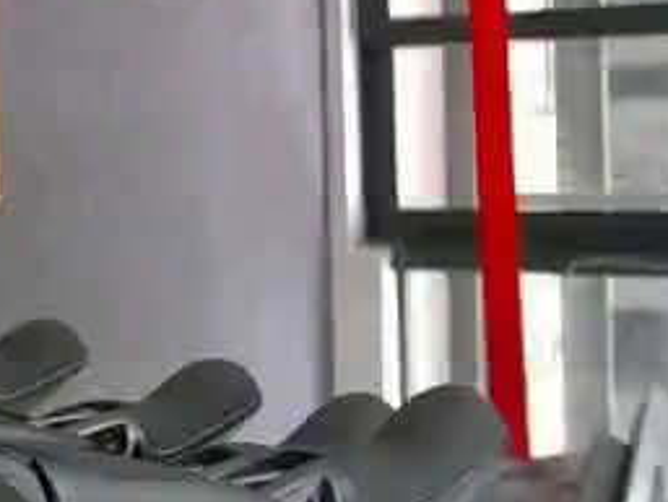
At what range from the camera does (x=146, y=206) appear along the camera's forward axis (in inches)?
98.49

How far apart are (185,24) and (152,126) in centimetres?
31.8

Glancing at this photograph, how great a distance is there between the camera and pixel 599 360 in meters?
3.710

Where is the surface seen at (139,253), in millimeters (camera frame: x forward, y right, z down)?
(2472, -436, 4)

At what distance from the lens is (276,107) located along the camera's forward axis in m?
3.245

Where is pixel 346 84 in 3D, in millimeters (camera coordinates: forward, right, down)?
(3669, 32, -547)

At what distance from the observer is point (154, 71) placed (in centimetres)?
252.4

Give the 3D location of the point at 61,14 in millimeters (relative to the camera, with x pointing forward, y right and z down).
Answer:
(2136, -539, -464)

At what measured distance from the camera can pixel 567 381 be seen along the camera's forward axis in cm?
375.8

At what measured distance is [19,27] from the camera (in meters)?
2.006

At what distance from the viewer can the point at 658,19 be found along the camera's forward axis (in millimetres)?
3415

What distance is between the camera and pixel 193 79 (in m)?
2.722

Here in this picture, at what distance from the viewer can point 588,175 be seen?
11.753 ft
